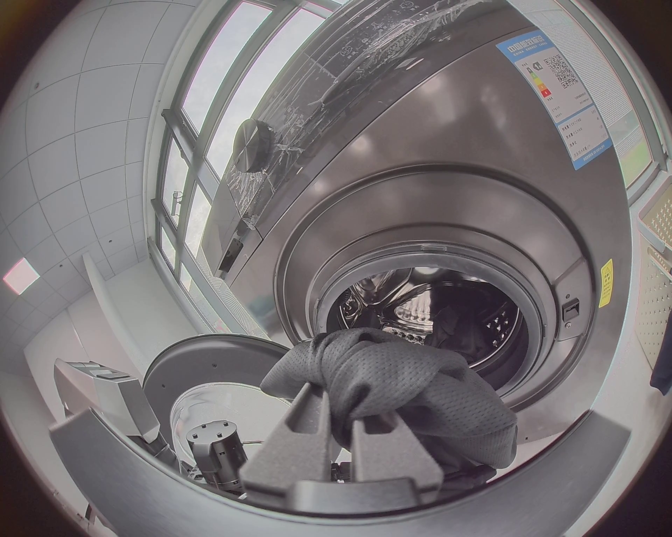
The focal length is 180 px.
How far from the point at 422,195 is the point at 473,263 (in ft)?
0.242

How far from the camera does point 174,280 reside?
2837mm

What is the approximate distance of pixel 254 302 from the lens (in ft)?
1.089

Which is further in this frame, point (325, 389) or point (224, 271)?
point (224, 271)

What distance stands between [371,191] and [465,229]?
0.088 metres

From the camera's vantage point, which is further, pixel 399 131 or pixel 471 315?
pixel 471 315

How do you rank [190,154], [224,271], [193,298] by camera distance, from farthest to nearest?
[193,298] > [190,154] > [224,271]

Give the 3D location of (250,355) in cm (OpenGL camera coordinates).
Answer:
(-14.5, -14.9, -27.3)

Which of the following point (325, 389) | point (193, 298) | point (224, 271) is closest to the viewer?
point (325, 389)

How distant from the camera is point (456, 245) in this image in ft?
0.457

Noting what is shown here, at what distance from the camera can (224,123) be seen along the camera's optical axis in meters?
1.027

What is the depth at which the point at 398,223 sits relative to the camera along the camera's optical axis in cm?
15.9

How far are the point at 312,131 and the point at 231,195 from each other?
150 mm

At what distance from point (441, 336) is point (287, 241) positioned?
38.7 centimetres

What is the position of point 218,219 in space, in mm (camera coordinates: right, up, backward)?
(-189, 79, -258)

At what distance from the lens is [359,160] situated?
0.138 metres

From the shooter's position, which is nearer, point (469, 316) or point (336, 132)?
point (336, 132)

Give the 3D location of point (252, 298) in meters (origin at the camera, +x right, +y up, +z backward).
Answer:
(-0.160, -0.059, -0.327)

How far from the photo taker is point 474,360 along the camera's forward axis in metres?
0.285

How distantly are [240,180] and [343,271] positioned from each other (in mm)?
171

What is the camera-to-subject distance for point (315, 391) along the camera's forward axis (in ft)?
0.232

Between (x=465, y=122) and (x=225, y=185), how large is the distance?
285mm

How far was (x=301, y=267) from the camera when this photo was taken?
0.237 metres
